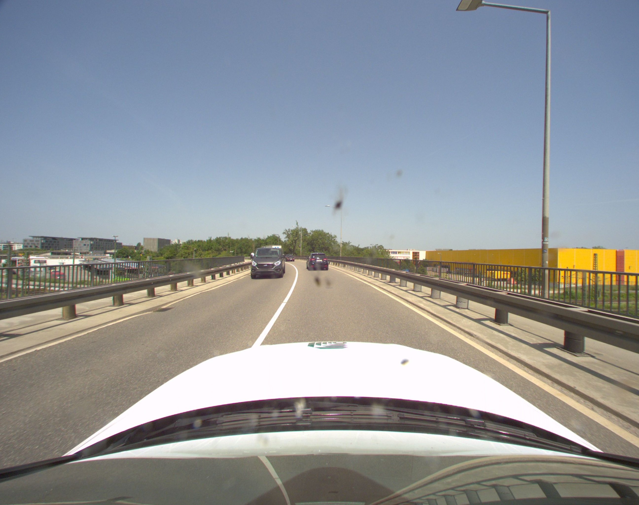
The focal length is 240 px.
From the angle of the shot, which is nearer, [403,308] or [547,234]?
[403,308]

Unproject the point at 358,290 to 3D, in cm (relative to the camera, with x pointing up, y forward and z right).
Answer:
(-156, 959, 140)

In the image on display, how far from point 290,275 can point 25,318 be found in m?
12.7

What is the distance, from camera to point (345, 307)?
6594 mm

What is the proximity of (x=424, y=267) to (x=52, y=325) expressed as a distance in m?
14.4

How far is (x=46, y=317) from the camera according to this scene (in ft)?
18.3

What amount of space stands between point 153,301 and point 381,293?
24.7ft

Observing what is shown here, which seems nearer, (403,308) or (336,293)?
(403,308)

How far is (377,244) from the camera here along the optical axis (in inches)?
2970

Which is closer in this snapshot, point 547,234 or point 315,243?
point 547,234

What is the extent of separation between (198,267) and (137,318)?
499 inches

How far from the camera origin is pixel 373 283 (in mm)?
11416

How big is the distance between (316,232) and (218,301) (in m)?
69.2

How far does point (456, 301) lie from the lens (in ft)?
19.9

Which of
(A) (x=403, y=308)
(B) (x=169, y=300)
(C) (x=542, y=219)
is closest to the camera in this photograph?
(A) (x=403, y=308)

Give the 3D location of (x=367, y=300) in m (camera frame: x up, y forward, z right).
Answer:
(-1.56, 7.65, 1.40)

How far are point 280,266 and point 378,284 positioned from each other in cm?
747

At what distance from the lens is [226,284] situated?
12.2 metres

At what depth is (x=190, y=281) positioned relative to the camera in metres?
10.7

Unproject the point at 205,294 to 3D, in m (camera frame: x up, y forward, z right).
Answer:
(-1.69, 9.52, -4.70)

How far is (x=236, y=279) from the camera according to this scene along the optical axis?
1474 centimetres

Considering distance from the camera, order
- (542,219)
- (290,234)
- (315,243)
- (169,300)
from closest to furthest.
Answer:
1. (542,219)
2. (169,300)
3. (315,243)
4. (290,234)

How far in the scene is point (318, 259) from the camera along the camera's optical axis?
20498 millimetres
